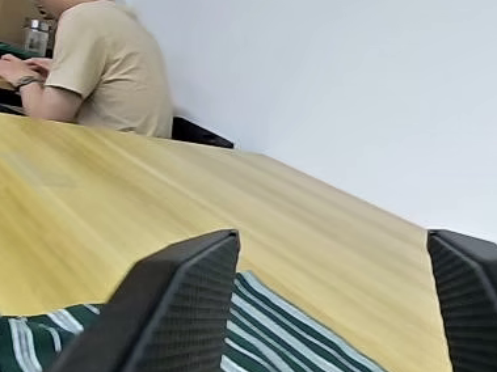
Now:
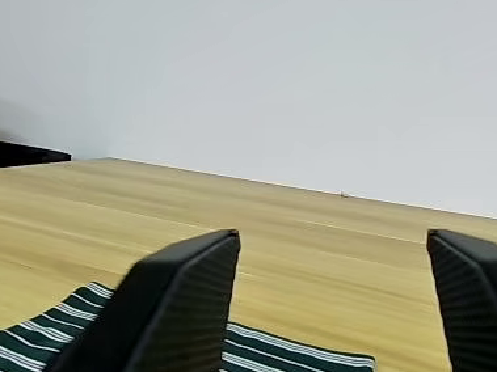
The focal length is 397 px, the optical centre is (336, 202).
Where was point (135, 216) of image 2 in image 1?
[283, 218]
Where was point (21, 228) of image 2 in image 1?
[191, 201]
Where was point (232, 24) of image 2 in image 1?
[418, 59]
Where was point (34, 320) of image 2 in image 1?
hidden
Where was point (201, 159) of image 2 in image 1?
[345, 178]
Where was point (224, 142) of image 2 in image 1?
[373, 168]
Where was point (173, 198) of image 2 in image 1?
[316, 210]
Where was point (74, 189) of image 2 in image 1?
[234, 176]
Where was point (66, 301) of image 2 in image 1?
hidden
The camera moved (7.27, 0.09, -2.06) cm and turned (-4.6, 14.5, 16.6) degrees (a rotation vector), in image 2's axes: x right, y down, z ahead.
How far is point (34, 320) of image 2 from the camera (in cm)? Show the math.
In image 1: hidden, so can't triangulate
Estimated depth: about 34.1 cm
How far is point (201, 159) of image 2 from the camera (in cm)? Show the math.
In image 1: (345, 178)
Lens distortion: small
Corrected for the turn = (345, 178) rotated by (4.6, -14.5, -16.6) degrees = (232, 158)
Shift in x = 232 - 201 = 31 px
Pixels from centre = 232 - 336 = -104 px
Depth = (focal length * move right - pixels from centre * move ahead) / shift = (397 * 7.27 - (-104) * (-2.06)) / 31 = (2886.19 - 214.24) / 31 = 2671.95 / 31 = 86.2 cm
